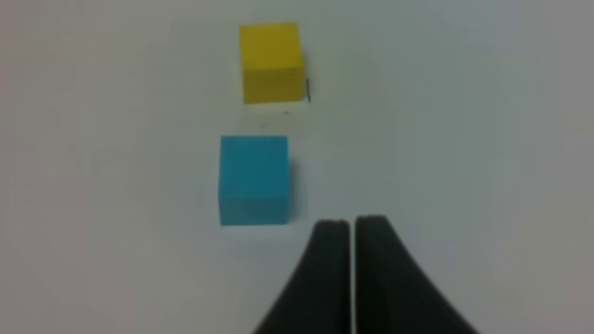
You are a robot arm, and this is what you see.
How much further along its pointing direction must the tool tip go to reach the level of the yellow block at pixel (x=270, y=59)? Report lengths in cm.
Approximately 28.1 cm.
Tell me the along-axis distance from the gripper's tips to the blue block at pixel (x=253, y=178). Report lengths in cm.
Approximately 20.7 cm.
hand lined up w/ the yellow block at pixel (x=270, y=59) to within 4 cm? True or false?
False.
